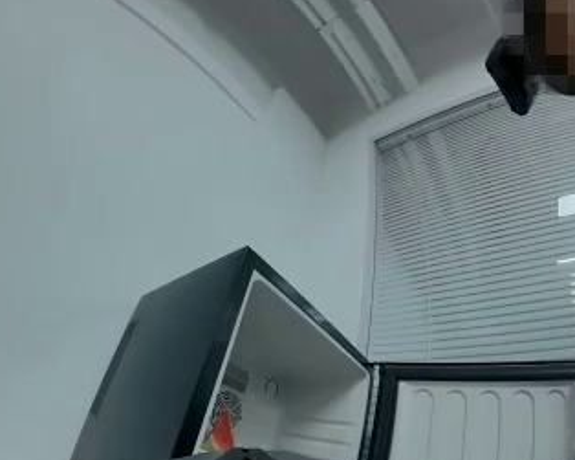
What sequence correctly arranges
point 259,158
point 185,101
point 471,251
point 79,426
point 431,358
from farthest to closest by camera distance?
point 259,158 > point 185,101 > point 471,251 > point 431,358 > point 79,426

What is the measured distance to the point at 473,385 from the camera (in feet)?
1.34

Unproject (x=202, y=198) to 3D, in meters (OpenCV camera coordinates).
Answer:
(-0.241, -0.096, 0.795)

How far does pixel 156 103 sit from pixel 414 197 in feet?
2.95

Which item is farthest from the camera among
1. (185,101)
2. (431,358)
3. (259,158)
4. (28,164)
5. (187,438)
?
(259,158)

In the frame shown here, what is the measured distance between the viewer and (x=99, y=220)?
539 mm

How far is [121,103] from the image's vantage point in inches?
27.90

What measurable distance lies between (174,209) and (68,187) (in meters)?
0.27

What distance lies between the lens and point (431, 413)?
1.342ft

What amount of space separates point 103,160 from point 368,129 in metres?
1.27

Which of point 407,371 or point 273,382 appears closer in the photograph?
point 407,371

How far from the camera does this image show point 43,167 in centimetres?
48.2

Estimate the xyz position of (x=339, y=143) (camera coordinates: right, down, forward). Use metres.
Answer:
(0.284, -0.471, 1.568)

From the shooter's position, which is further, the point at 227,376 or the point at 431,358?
the point at 431,358

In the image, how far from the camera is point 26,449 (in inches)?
9.46

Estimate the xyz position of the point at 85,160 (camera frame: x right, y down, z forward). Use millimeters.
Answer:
(-459, -191, 566)

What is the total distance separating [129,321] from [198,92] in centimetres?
85.1

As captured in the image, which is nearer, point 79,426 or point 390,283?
point 79,426

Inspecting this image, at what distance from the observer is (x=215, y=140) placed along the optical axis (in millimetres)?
942

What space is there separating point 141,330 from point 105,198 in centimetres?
34.3

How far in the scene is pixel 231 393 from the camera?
18.43 inches

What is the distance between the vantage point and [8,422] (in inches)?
9.55

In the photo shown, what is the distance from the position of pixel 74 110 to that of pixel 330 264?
883 millimetres
